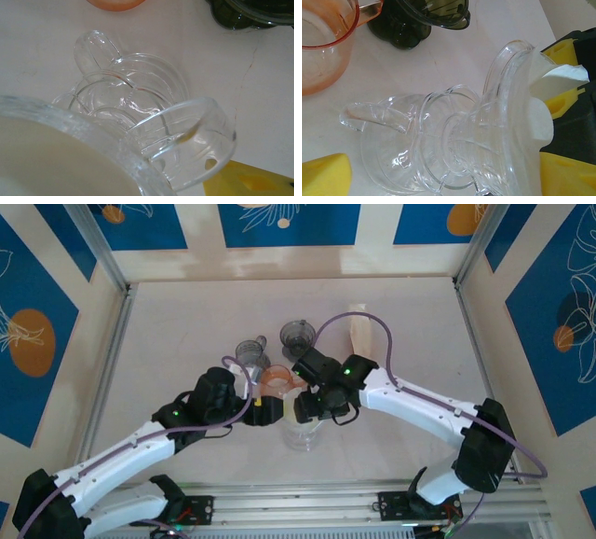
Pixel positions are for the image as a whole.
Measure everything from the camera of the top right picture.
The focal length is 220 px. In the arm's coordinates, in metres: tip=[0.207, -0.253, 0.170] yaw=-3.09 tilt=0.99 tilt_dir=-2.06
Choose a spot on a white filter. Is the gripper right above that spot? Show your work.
White filter: at (538, 116)
Going straight down, the gripper lands at: (340, 164)
Offset right in the image ≈ 0.027 m
Offset up in the image ≈ 0.019 m
Image right, in the arm's axes = (cos(yaw), sin(yaw)) = (cos(-3.09), sin(-3.09)) = (-0.999, -0.052)
Image up, in the arm's axes = (-sin(yaw), cos(yaw)) = (0.052, -0.999)
Move = offset right × image right + offset up × image up = 0.027 × (-0.999, -0.052) + 0.019 × (0.052, -0.999) = (-0.026, -0.020) m
New position = tip + move = (0.207, -0.253) + (-0.026, -0.020) = (0.181, -0.273) m
Distance to move = √((-0.026)² + (-0.020)²) = 0.033 m
Lined up (within 0.02 m)? 0.033 ≥ 0.02, so no
